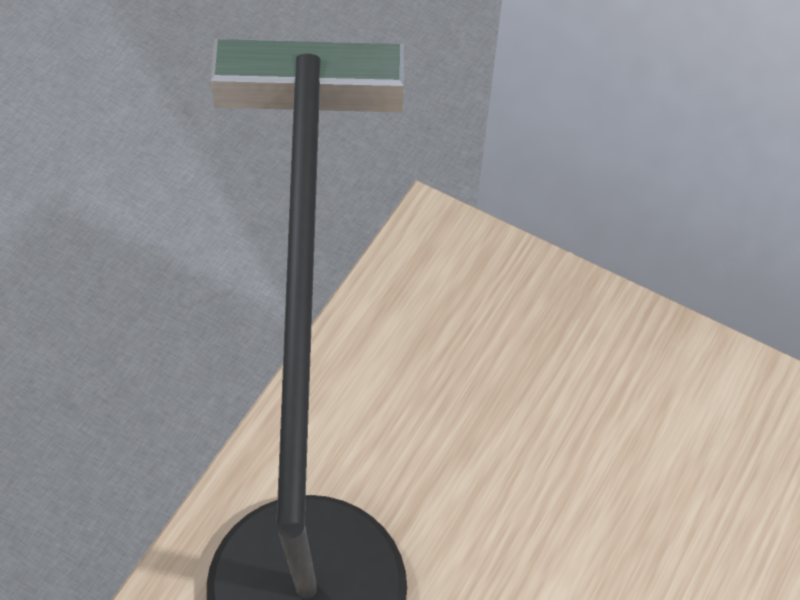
Q: Which is more close to camera, the spot at pixel (241, 370) or the spot at pixel (302, 343)?
A: The spot at pixel (302, 343), I think.
Q: Between the spot at pixel (520, 122) and the spot at pixel (428, 553), which is further from where the shot was taken?
A: The spot at pixel (520, 122) is farther.
Q: Which object, the spot at pixel (363, 93) or the spot at pixel (665, 515), has more distance to the camera?
A: Looks like the spot at pixel (665, 515).
Q: how far away is the spot at pixel (268, 535) from the camera in this shot
Measure in mm.
A: Around 850 mm.
Q: The spot at pixel (363, 93) to the spot at pixel (241, 370), how far, in mm?
A: Estimated: 1340 mm.
